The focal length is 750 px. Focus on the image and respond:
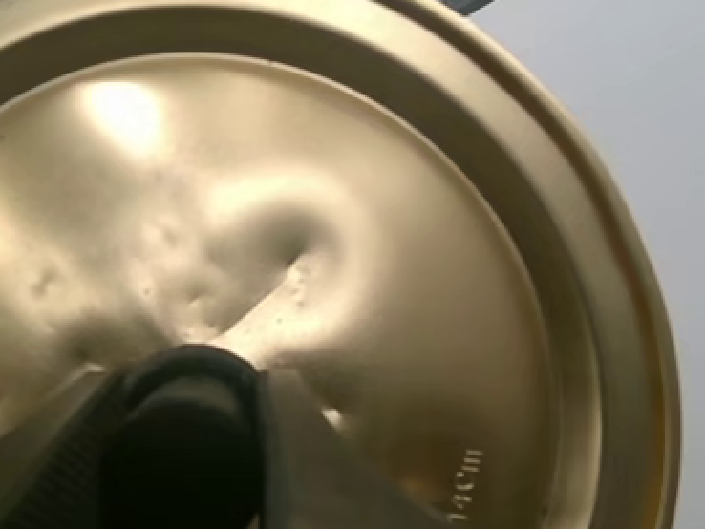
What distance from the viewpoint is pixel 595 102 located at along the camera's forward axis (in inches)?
22.70

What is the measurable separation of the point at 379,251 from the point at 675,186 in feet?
1.574

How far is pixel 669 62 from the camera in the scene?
22.30 inches

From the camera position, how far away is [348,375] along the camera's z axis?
0.137 meters

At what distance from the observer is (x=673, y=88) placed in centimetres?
56.4

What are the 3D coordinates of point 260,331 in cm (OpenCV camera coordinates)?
(-1.7, 1.2, 13.4)

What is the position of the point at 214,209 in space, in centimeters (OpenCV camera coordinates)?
(-2.5, -1.0, 13.2)

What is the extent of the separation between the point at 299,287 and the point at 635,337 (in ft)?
0.197

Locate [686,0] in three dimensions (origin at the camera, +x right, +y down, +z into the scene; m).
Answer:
(0.248, -0.197, 0.568)

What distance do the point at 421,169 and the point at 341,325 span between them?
3.3cm

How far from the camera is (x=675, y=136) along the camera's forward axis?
0.560 metres

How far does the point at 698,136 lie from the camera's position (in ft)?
1.824

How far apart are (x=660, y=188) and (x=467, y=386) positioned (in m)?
0.471

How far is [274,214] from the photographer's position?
0.439 feet

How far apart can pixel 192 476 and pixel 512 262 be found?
0.070 m

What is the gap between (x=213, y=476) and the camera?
0.349ft

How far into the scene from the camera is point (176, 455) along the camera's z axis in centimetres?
10.5

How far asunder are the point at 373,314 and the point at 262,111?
42mm
